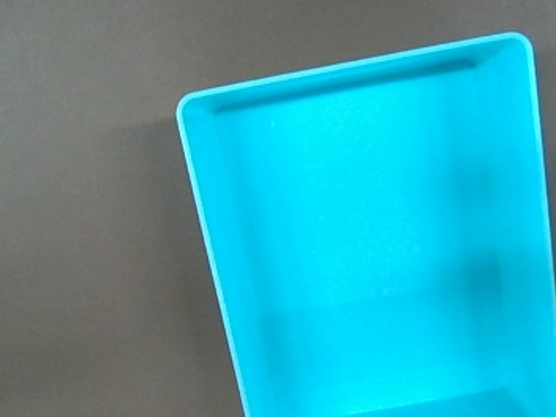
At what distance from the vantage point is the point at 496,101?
0.405 metres

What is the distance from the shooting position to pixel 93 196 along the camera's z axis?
466 mm

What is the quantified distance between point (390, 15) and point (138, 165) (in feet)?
0.700

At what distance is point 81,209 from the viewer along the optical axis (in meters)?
0.468

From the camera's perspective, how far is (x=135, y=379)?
0.491 meters

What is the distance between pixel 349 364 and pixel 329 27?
260 millimetres

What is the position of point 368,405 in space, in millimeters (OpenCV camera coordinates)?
(75, 161, 491)

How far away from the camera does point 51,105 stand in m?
0.454

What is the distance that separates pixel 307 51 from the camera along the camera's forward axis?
1.458 feet

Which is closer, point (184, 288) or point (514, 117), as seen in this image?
point (514, 117)

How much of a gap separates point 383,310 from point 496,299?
89 mm

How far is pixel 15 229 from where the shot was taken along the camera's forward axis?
1.550 feet

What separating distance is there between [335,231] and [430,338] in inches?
4.62

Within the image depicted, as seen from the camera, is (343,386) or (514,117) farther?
(343,386)

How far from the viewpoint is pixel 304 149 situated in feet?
1.491

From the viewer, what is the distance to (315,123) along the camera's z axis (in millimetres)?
451

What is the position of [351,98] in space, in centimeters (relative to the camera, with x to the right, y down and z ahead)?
(5.4, -7.9, 44.7)

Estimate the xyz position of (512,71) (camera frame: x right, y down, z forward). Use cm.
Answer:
(14.4, -8.3, 37.2)

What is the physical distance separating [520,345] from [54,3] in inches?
16.39

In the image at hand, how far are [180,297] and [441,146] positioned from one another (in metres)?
0.230

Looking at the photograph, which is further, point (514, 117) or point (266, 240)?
point (266, 240)
